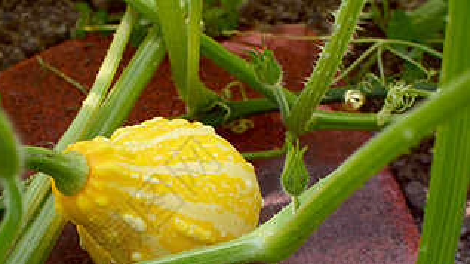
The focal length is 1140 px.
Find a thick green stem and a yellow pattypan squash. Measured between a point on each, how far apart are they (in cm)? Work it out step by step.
Thick green stem: at (101, 125), depth ~ 61.5 cm
Yellow pattypan squash: at (162, 199), depth ~ 54.1 cm
Gap in the image plane ~ 5.2 cm
Depth gap = 61.5 - 54.1 = 7.4 cm
Distance = sqrt(gap in the image plane**2 + depth gap**2) = sqrt(5.2**2 + 7.4**2) = 9.0 cm
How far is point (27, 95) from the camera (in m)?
0.716
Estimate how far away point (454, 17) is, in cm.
43.4
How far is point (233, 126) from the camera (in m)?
0.671
